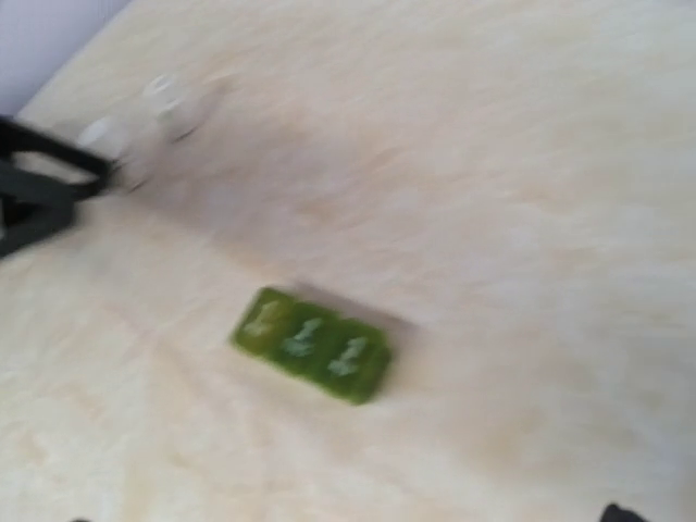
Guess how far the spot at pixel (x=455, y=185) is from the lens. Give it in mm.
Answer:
341
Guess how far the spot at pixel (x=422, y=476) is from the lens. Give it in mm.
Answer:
256
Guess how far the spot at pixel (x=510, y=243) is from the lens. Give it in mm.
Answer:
306
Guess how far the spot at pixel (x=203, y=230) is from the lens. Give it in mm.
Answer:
399
